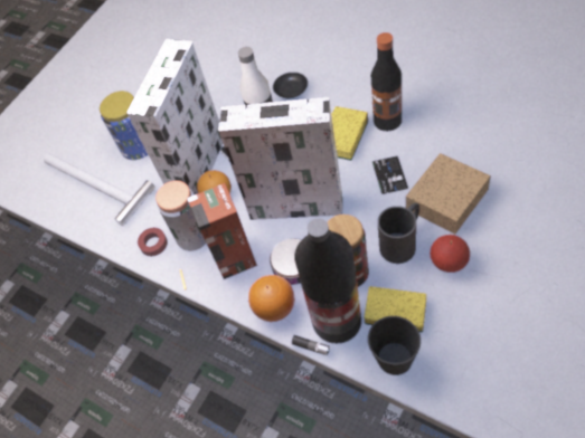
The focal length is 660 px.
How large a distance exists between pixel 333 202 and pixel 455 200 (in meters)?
0.22

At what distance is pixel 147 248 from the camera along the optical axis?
4.285ft

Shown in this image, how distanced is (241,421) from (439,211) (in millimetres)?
843

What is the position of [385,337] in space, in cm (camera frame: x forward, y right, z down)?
(113.2, 15.4, 19.9)

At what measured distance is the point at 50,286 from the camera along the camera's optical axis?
6.704 ft

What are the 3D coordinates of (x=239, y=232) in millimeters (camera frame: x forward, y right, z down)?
(1165, -93, 25)

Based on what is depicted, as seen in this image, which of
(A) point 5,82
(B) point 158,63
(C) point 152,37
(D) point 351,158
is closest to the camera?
(B) point 158,63

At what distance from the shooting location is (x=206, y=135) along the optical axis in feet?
4.46

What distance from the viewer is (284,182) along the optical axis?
1.22 metres

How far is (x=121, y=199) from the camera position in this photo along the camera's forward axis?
138.2 centimetres

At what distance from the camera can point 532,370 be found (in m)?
1.10

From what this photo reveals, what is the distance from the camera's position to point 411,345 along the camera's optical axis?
3.669 feet

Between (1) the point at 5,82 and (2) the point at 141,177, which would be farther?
(1) the point at 5,82

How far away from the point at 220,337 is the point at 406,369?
0.87 meters

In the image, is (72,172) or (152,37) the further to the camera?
(152,37)

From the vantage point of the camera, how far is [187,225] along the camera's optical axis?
1230mm

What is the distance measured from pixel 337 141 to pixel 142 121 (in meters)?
0.42
